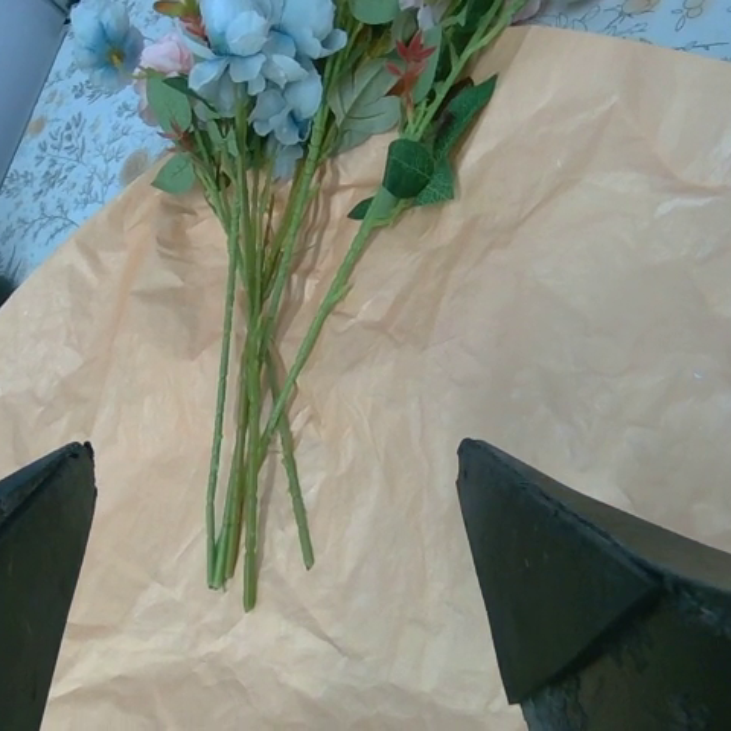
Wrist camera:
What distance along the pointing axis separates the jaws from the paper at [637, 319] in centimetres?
11.2
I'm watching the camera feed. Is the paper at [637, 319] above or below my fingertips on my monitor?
above
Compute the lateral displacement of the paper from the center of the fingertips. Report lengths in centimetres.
15.1 right
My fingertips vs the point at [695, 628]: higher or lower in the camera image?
higher
